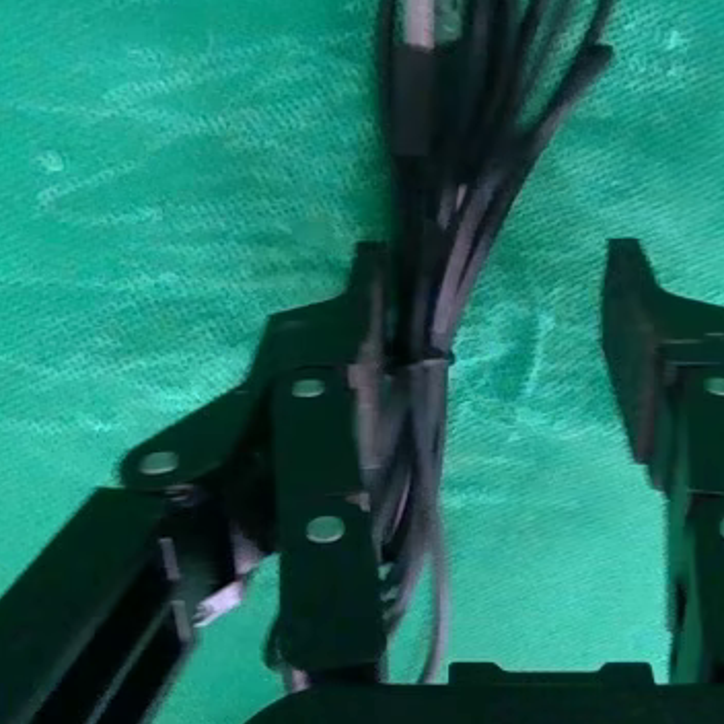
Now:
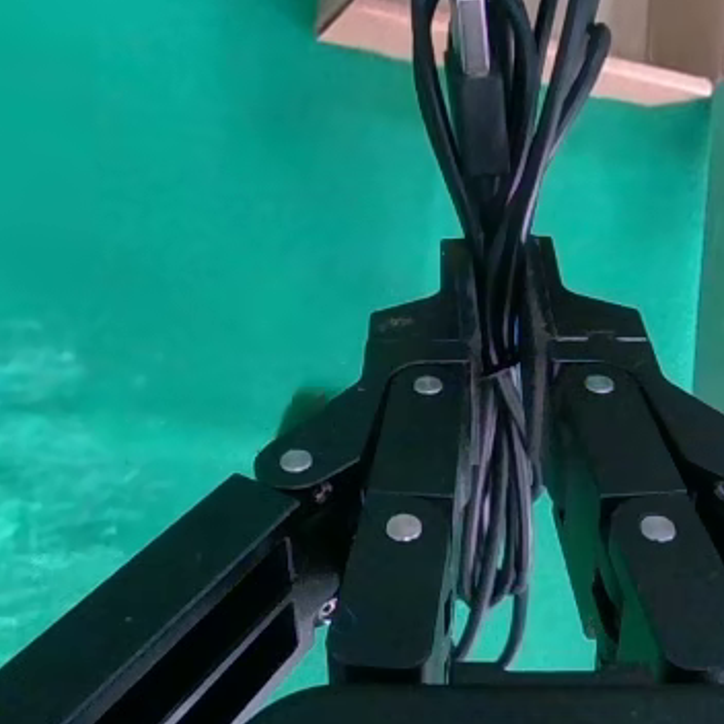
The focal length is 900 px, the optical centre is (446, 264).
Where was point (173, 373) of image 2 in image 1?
out of view
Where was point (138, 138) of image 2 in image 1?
out of view
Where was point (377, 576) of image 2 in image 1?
on the gripper
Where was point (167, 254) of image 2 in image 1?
out of view
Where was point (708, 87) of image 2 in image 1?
out of view
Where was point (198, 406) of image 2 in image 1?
out of view
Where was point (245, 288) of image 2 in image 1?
out of view
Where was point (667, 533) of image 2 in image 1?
on the gripper
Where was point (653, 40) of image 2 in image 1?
out of view
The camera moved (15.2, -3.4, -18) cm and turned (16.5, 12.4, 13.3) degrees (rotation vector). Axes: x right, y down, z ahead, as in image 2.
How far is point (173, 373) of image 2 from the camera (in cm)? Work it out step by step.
Same point in image 1: out of view, so can't triangulate
Depth by eye ≈ 37.1 cm
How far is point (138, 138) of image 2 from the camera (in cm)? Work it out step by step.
Same point in image 1: out of view, so can't triangulate
Depth by eye ≈ 36.6 cm
